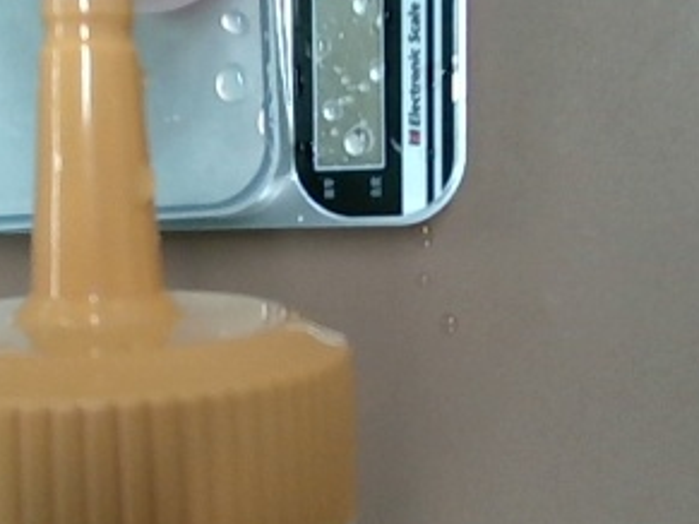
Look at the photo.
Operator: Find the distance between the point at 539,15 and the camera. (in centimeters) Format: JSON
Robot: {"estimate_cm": 29.9}
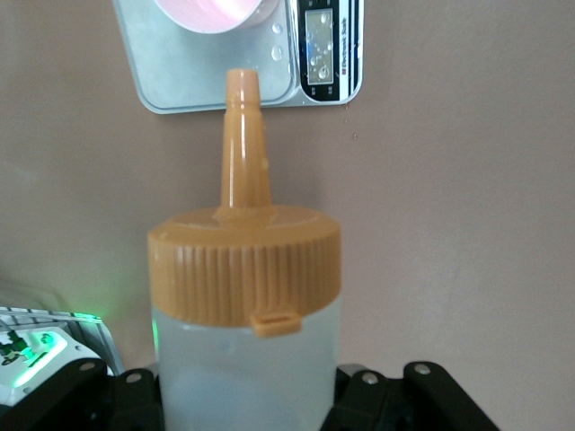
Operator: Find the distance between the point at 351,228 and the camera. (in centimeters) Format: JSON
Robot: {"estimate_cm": 37.3}
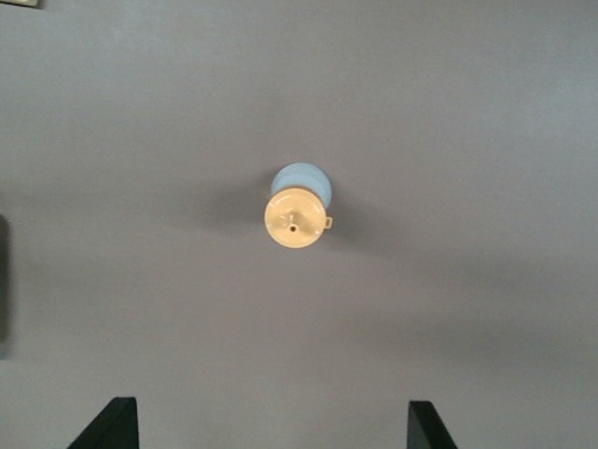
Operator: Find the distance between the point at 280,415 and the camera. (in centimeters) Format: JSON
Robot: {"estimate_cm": 62.1}
